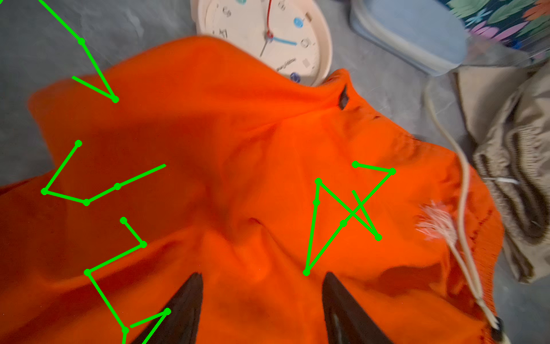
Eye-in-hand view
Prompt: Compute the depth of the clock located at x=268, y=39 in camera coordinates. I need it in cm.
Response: 17.2

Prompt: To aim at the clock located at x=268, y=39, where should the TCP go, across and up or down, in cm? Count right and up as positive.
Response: 0.6, 11.1

